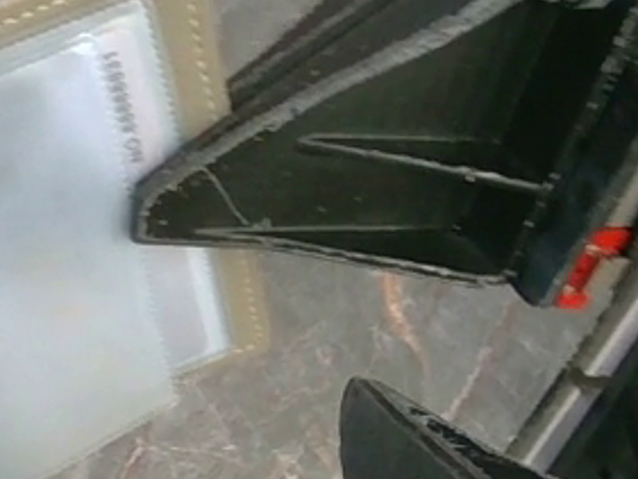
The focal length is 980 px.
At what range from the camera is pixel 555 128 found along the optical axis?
205 millimetres

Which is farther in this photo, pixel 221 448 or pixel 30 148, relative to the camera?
pixel 221 448

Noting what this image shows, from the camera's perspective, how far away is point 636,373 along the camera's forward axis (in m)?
0.456

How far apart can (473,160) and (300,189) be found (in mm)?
35

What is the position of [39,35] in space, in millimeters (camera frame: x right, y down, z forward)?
(-51, -38, 176)

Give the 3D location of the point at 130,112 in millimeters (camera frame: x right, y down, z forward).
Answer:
(-36, -25, 188)

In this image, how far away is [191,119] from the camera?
0.195 meters

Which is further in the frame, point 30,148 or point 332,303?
point 332,303

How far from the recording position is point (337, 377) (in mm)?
379

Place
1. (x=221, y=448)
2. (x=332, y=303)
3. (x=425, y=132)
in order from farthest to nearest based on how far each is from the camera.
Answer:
(x=332, y=303), (x=221, y=448), (x=425, y=132)

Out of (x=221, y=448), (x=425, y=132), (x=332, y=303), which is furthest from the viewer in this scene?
(x=332, y=303)

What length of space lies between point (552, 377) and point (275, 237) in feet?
0.876

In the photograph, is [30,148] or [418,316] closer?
[30,148]

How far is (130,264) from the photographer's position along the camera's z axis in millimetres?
202

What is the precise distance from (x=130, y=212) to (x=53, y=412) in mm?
48

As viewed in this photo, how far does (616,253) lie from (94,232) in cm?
10.3

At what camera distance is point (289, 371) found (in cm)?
36.8

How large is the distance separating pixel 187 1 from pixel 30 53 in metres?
0.032

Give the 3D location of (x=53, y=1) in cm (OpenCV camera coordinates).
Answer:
(-4.8, -4.3, 17.4)

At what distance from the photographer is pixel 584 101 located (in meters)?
0.200

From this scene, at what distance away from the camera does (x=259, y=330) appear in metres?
0.232

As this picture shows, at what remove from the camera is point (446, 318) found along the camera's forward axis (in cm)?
42.2

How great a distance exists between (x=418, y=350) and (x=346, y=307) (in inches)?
1.43
